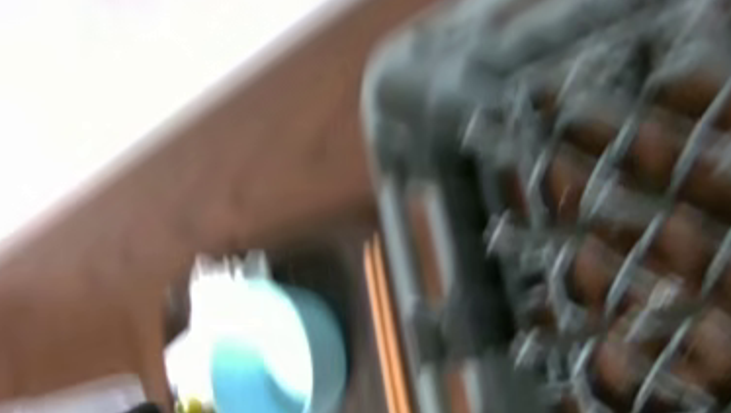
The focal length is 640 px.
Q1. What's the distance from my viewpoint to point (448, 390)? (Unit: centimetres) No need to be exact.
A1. 30

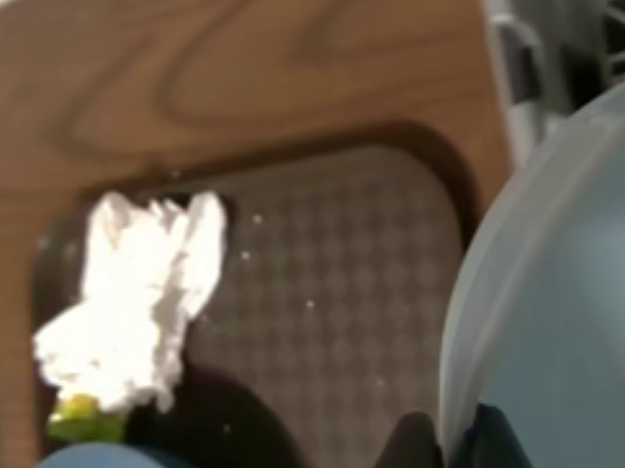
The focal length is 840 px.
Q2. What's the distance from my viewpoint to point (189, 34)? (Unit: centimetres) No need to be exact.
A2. 49

